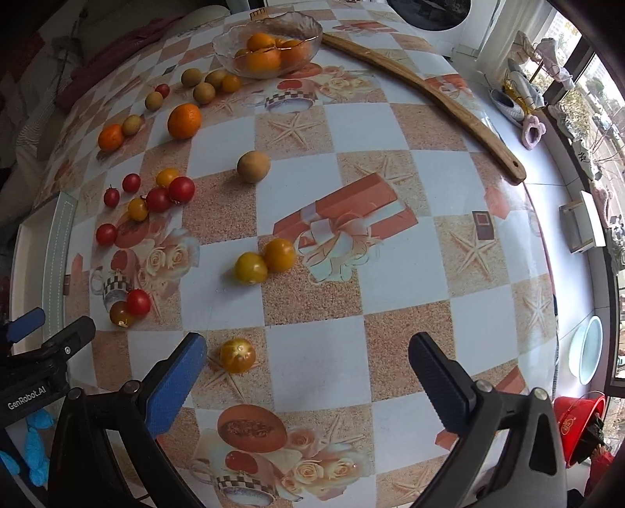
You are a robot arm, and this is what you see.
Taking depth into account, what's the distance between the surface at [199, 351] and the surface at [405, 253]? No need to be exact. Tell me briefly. About 14 cm.
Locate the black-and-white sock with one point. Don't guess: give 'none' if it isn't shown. none
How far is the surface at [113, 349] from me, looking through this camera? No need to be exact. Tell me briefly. Looks like 16 cm.
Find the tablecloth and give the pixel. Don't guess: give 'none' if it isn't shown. [410, 250]
